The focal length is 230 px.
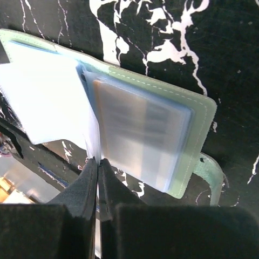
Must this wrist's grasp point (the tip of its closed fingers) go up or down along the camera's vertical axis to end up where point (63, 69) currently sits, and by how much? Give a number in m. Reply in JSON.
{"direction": "up", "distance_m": 0.060}

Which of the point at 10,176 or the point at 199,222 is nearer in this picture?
the point at 199,222

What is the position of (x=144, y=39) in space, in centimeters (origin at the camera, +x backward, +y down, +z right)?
(-11.0, -4.2, 0.7)

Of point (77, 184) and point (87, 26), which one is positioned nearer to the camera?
point (77, 184)

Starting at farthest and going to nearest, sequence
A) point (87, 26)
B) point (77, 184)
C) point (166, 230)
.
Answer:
point (87, 26), point (77, 184), point (166, 230)

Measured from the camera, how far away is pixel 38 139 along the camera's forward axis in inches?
8.43

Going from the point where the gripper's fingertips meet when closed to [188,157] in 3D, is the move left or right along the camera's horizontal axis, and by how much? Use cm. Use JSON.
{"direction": "right", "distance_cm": 5.4}

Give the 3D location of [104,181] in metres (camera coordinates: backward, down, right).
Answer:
(-0.101, 0.022, -0.011)

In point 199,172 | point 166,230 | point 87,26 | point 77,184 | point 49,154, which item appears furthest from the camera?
point 49,154

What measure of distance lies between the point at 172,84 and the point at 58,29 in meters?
0.075

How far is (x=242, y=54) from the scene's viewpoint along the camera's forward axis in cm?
9.3

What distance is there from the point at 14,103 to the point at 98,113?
0.081 metres

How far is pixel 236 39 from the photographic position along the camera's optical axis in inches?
3.54

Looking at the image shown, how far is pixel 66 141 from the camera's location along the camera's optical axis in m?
0.244

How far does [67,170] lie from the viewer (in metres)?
0.322

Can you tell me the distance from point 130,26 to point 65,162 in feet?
0.779

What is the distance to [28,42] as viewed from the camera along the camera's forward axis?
15.8cm

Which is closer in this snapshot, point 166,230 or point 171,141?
point 166,230

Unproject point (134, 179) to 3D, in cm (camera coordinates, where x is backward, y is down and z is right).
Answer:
(-21.4, 4.5, 0.4)

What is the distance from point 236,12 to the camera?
84mm

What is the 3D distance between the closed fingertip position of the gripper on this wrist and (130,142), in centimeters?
2.6

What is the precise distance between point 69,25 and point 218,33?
0.261 ft

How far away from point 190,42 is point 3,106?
0.864ft

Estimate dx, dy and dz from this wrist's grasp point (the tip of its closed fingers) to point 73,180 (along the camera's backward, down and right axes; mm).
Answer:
(-183, 52, -61)

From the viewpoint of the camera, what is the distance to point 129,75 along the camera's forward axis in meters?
0.127

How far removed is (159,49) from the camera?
0.359 ft

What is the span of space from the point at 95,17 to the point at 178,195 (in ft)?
0.419
